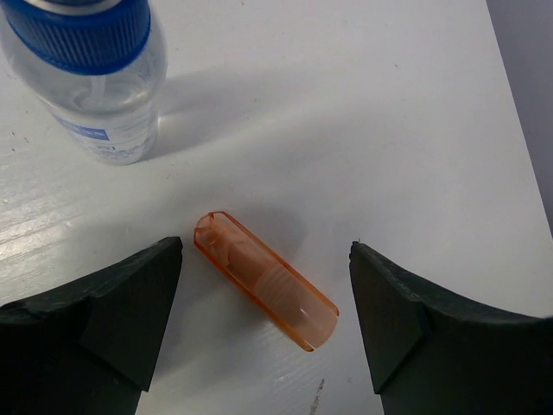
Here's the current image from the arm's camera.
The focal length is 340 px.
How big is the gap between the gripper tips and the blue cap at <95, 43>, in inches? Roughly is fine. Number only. 4
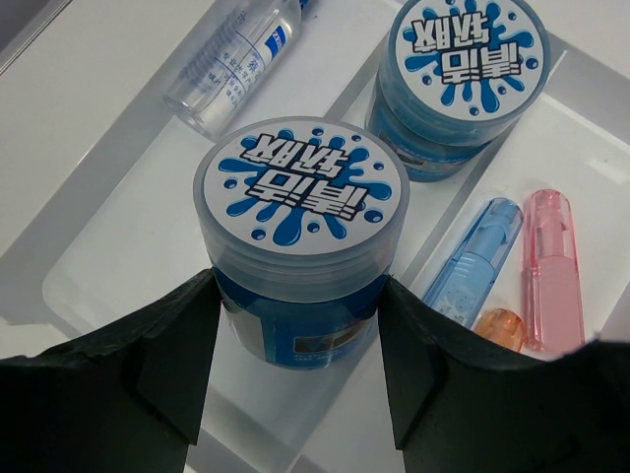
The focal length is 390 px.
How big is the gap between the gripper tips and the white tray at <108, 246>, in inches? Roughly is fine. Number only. 5
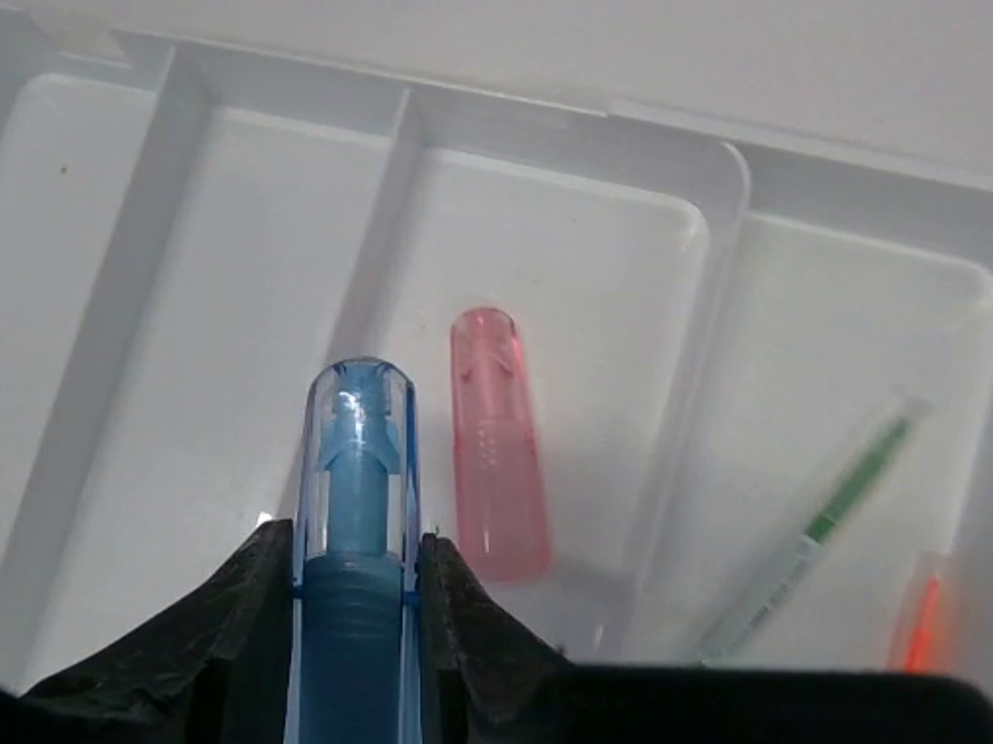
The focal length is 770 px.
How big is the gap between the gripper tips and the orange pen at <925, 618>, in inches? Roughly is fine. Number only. 7
